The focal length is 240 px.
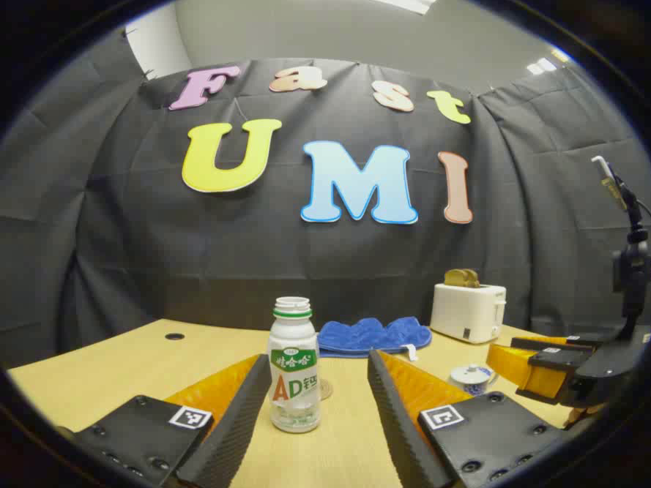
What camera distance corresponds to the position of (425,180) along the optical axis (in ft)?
2.308

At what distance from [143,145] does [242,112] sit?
43.3 centimetres

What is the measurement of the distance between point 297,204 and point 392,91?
691 millimetres

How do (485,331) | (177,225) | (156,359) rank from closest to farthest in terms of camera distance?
1. (156,359)
2. (485,331)
3. (177,225)

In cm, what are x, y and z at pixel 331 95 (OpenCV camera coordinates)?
(2.7, -63.0, 70.7)

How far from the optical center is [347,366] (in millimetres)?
400

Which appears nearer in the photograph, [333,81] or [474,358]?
[474,358]

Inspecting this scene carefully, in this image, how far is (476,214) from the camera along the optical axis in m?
0.714

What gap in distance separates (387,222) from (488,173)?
21.34 inches

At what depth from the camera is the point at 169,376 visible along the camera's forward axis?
0.921 feet

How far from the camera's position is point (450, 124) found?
74.5 centimetres

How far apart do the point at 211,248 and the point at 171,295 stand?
22.5 centimetres

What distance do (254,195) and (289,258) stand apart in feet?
0.766

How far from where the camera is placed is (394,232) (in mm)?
676

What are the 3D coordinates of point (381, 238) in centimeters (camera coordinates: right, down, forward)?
(16.5, -1.8, 67.1)

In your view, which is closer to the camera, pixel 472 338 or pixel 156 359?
pixel 156 359

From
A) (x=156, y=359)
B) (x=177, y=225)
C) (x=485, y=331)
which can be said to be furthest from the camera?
(x=177, y=225)

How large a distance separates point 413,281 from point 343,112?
0.686 m

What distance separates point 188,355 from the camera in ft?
1.277

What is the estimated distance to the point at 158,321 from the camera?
23.07 inches

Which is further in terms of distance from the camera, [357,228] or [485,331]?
[357,228]

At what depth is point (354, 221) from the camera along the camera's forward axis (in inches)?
26.26

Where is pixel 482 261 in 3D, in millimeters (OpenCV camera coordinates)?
(561, 64, 699)
